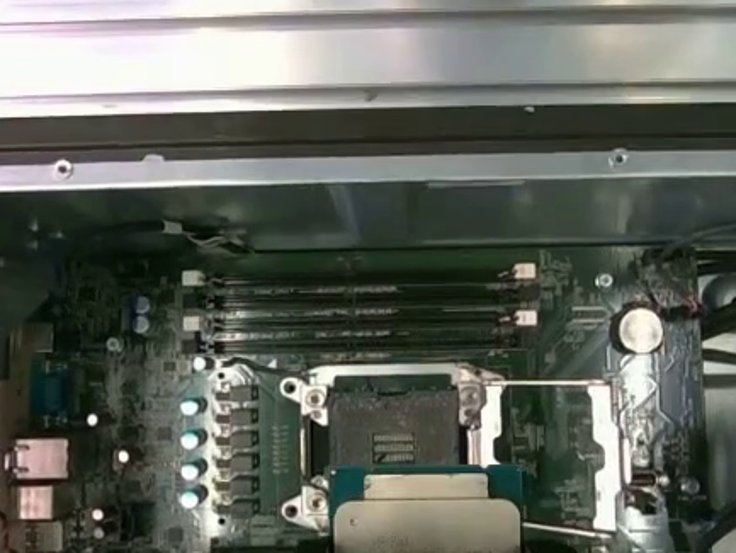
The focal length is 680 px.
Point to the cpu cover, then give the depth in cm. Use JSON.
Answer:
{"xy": [605, 455], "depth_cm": 28.9}

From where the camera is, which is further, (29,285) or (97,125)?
(29,285)

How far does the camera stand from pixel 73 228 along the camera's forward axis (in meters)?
0.263

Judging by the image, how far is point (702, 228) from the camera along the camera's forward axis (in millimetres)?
280

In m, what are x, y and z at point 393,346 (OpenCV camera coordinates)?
(0.012, 0.032, 0.309)

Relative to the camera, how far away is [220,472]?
0.307m

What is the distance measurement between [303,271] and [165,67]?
131 millimetres

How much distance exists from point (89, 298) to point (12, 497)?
93 millimetres

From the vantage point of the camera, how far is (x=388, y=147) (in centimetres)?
16.8

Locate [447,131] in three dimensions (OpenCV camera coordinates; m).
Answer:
(0.020, -0.035, 0.168)

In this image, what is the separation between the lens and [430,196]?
22.6cm

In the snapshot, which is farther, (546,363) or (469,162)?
(546,363)

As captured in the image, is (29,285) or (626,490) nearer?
(29,285)

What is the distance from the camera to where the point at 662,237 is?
11.74 inches

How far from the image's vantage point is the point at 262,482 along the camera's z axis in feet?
1.001

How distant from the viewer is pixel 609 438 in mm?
302

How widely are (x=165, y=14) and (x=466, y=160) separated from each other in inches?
9.78

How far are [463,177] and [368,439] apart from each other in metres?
0.167

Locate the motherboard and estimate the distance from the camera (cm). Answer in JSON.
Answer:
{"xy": [104, 404], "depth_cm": 31.2}
